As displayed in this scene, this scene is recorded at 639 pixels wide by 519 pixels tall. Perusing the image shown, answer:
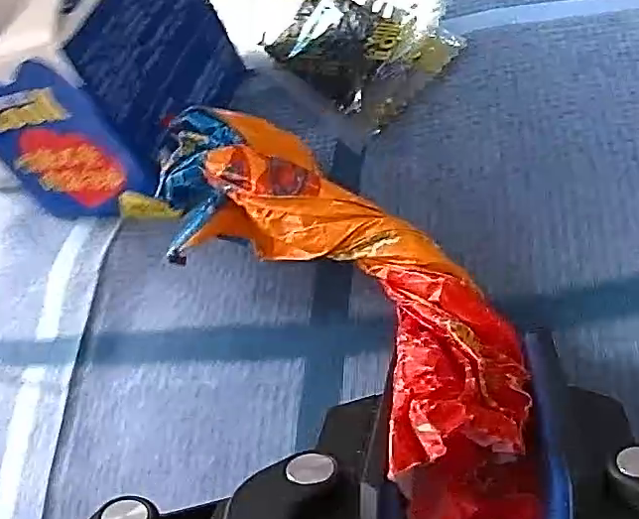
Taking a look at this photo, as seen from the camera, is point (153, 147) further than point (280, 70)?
No

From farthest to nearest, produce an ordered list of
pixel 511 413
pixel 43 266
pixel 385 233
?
pixel 43 266 > pixel 385 233 > pixel 511 413

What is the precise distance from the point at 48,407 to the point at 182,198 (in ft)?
0.264

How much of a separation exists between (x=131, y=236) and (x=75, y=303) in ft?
0.097

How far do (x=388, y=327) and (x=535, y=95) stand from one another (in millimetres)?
79

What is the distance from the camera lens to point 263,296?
0.553 feet

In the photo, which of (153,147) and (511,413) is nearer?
(511,413)

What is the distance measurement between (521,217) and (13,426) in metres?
0.168

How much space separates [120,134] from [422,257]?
9.8 centimetres

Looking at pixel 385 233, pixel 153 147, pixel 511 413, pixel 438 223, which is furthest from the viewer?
pixel 153 147

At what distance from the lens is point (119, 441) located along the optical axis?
16.1 centimetres

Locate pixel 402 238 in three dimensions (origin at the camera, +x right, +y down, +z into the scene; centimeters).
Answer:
(1.8, -0.5, 13.5)

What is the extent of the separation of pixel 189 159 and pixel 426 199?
2.55 inches

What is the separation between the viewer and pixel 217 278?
7.01 inches

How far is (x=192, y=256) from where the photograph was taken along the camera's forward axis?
18.7 centimetres

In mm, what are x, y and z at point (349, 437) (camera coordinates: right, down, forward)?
(4, 27, 92)

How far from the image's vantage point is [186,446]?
6.02 inches

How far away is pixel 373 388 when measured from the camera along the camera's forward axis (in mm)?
141

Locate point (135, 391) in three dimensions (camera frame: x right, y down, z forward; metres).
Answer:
(-0.054, 0.038, 0.168)

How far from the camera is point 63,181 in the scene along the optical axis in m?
0.202

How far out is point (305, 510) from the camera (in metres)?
0.075

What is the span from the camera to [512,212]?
0.484ft

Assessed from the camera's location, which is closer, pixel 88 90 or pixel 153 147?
pixel 88 90
